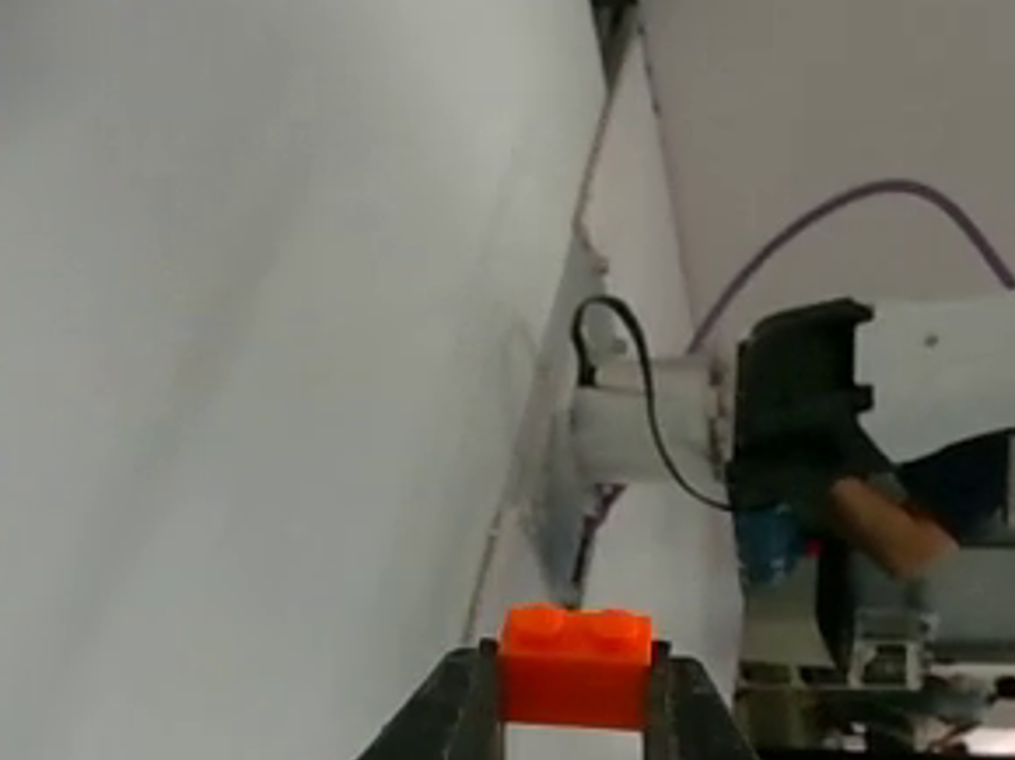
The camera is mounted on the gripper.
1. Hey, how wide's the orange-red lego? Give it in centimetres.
1.6
